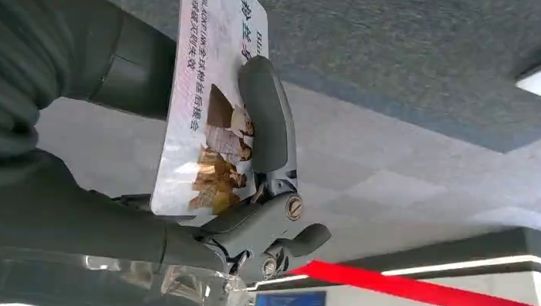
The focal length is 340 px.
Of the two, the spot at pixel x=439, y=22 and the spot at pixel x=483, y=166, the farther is the spot at pixel x=483, y=166.
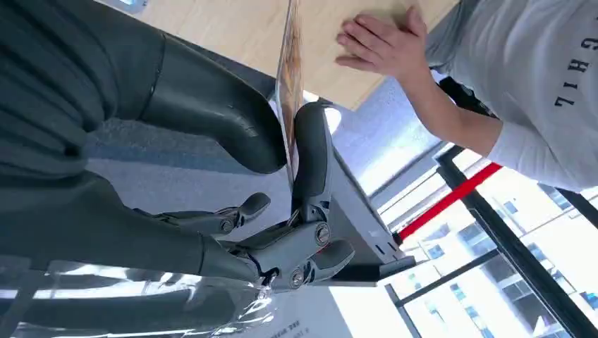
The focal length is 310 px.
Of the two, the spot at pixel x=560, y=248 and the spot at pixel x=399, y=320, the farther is the spot at pixel x=399, y=320.
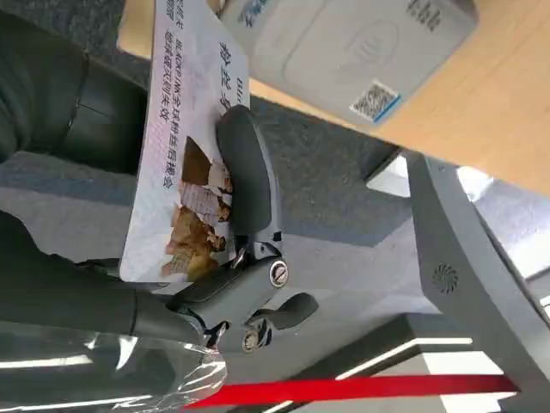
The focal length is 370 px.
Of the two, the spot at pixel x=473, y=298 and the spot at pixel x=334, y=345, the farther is the spot at pixel x=334, y=345.
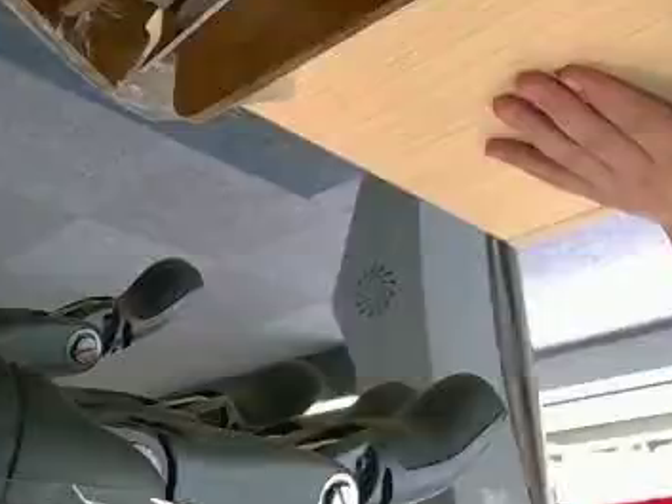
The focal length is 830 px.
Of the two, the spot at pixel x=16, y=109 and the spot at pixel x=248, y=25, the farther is the spot at pixel x=16, y=109.
